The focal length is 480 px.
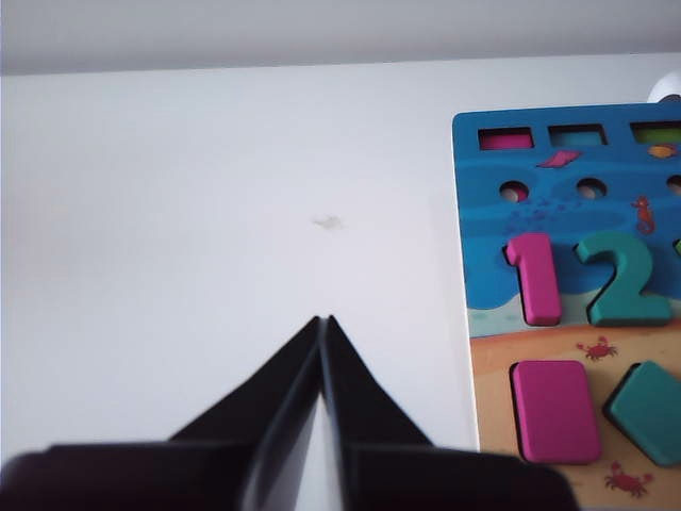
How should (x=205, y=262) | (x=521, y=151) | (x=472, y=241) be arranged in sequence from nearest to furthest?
1. (x=472, y=241)
2. (x=521, y=151)
3. (x=205, y=262)

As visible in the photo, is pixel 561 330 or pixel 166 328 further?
pixel 166 328

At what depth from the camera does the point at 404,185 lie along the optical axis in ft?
1.07

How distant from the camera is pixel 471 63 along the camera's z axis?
45.6 centimetres

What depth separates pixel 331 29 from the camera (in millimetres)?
493

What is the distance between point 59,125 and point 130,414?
0.33 metres

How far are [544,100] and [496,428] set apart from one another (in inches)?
12.57

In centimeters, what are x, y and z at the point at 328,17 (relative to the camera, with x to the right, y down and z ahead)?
(-2.1, -23.9, 48.5)

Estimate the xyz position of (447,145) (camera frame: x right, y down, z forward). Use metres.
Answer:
(0.073, -0.083, 0.362)

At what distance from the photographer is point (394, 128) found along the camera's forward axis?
38.6 centimetres

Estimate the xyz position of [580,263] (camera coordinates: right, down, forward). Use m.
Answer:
(0.096, 0.003, 0.202)

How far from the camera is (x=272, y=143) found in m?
0.38

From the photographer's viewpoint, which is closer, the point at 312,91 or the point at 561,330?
the point at 561,330

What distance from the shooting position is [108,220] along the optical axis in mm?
323

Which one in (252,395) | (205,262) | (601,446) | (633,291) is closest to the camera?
(252,395)

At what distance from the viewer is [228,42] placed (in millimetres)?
507

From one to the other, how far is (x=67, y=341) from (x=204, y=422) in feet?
0.73

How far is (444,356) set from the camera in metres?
0.23

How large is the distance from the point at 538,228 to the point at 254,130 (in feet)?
0.86

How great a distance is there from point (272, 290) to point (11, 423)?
0.443 feet

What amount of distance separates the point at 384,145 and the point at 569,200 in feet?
0.57

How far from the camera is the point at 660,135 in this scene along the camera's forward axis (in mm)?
239

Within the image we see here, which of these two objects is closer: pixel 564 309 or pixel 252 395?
pixel 252 395
